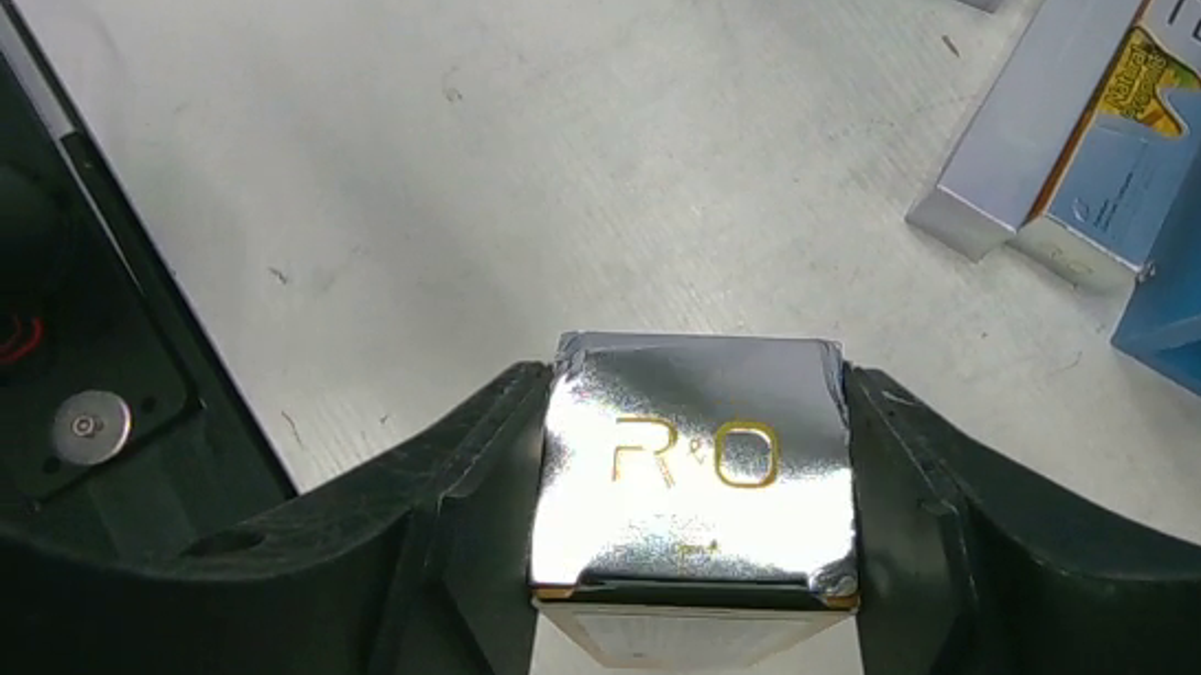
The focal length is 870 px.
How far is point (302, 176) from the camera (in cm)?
37.0
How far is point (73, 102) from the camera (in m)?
0.372
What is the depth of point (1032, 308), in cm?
37.8
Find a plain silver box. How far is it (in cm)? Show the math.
Position in the image: (1004, 155)
Edge pixels: (1011, 59), (1088, 106)
Apparent span = sqrt((1088 - 1011)**2 + (106 - 59)**2) = 90 px
True span ~ 3.7 cm
Depth = focal length * true span / apparent span = 870 * 3.7 / 90 = 35.8 cm
